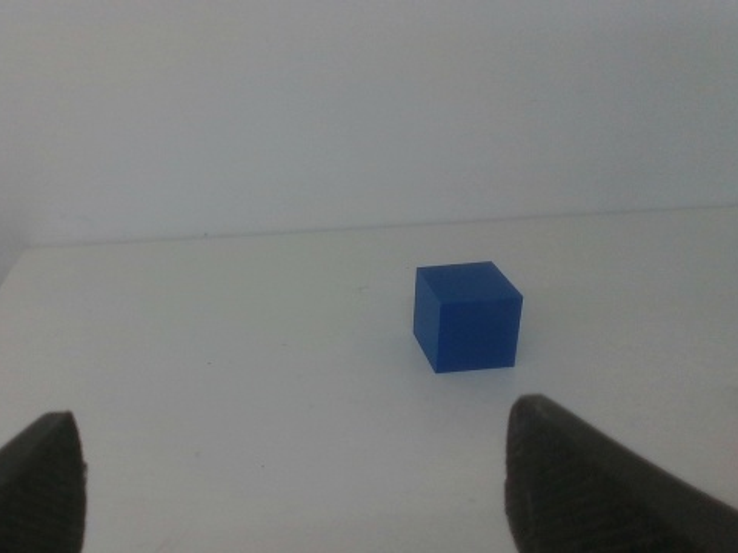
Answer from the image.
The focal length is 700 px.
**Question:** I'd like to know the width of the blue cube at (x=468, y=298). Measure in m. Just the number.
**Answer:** 0.068

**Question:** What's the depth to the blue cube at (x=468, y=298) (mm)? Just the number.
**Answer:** 423

